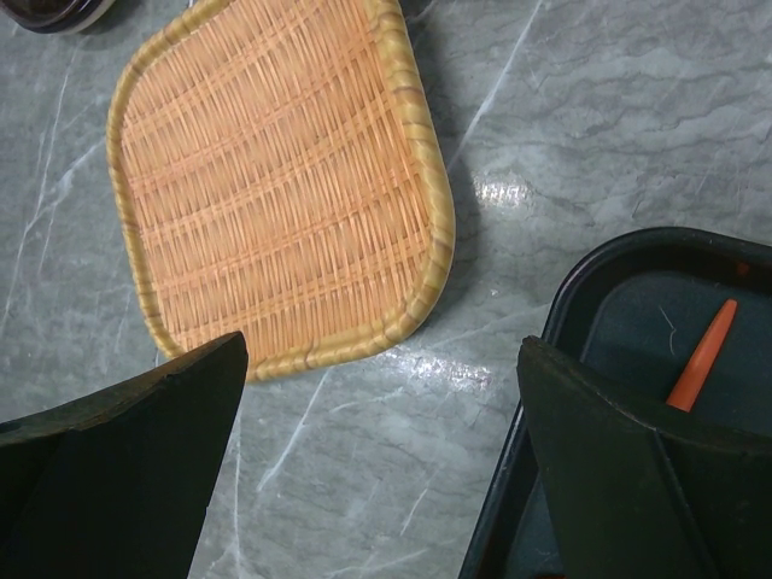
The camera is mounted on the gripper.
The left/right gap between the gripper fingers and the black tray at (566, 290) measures 68mm to the right.
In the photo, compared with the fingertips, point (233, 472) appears lower.
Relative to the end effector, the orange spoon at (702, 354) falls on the right.
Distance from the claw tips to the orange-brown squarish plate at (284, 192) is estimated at 129mm.
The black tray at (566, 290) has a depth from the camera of 174mm.
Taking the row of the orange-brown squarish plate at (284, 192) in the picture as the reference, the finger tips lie below it.
